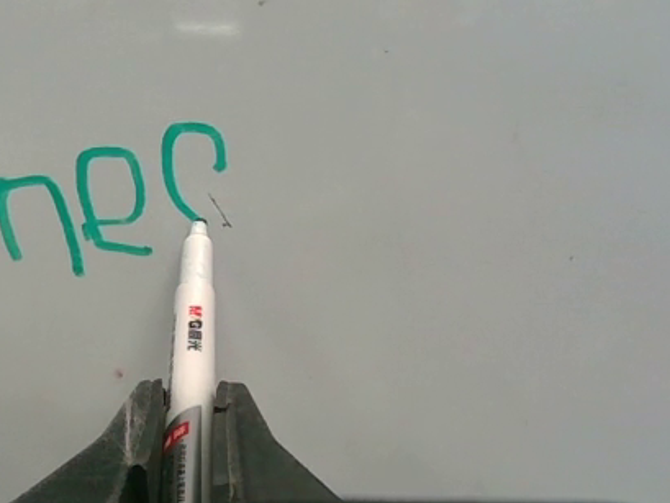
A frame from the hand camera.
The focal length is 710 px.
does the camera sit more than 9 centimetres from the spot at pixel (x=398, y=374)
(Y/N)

Y

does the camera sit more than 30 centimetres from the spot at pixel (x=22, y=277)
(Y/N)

N

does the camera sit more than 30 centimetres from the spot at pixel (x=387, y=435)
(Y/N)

N

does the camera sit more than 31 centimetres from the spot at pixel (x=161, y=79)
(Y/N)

N

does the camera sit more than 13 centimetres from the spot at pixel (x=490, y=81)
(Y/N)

Y

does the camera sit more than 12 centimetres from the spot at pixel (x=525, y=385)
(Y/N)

Y

